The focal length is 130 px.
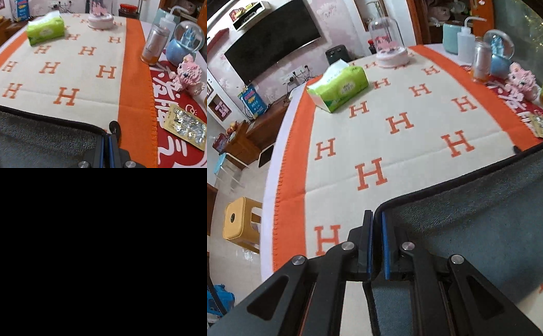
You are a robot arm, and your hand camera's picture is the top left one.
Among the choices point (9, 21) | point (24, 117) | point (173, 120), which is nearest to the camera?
point (24, 117)

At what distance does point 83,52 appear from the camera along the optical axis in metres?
0.378

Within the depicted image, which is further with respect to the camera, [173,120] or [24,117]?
[173,120]

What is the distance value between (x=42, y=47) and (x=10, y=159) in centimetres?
34.9

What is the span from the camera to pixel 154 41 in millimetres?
314

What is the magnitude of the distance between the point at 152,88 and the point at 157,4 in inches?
63.85

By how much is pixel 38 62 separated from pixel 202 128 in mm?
450

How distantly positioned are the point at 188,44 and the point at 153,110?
245 mm

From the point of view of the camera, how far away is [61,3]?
5.495 ft

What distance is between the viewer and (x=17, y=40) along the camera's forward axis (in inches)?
17.62

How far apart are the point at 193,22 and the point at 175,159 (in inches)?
14.36

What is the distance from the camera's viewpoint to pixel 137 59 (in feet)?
1.226

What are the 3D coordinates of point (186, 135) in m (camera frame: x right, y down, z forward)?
(0.168, 0.097, 0.211)

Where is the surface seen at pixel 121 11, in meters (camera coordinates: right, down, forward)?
(0.201, -0.884, 1.403)

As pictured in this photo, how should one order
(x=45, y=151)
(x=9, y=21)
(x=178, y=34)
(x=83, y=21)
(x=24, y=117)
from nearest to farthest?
(x=45, y=151) → (x=24, y=117) → (x=178, y=34) → (x=83, y=21) → (x=9, y=21)

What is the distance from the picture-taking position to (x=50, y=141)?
182 millimetres

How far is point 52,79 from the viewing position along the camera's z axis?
0.298 meters

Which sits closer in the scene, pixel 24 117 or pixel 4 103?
pixel 24 117

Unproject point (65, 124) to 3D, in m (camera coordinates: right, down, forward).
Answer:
(-0.063, 0.064, 0.200)

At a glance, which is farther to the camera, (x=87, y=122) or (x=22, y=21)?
(x=22, y=21)

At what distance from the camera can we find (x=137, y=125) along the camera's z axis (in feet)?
0.755

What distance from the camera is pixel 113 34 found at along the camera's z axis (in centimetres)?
47.2

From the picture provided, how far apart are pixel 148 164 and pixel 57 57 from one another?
1.134ft
